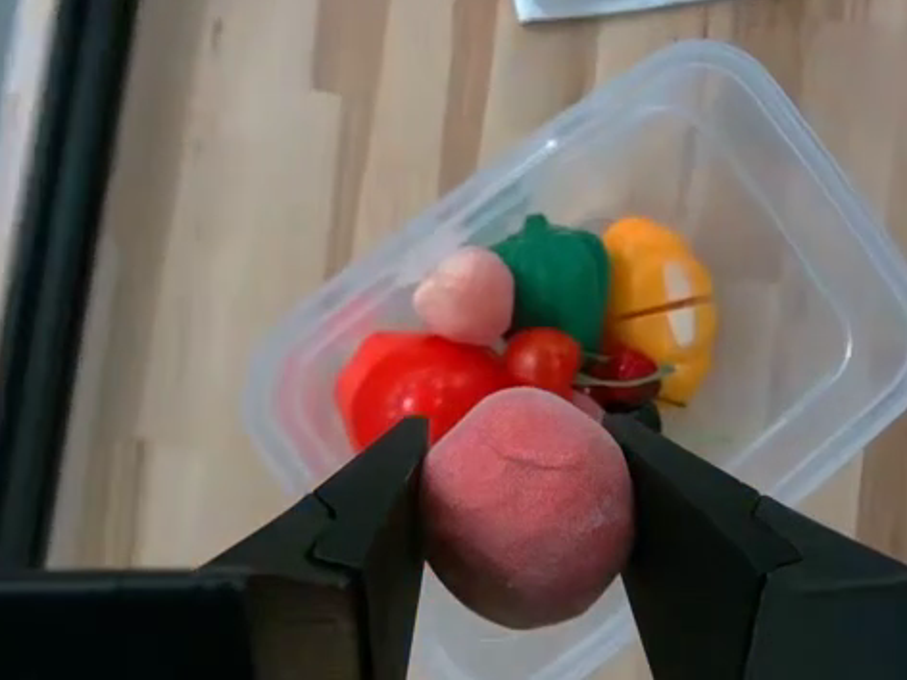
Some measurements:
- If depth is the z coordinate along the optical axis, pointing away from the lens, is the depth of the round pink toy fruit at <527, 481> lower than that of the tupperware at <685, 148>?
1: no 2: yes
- 2: yes
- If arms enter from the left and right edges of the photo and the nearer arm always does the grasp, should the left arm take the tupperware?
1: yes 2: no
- 2: no
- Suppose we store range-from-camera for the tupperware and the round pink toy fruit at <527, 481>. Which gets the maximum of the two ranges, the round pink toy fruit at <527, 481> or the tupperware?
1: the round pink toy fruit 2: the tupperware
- 2: the tupperware
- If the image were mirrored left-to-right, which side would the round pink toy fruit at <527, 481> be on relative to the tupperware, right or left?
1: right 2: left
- 1: right
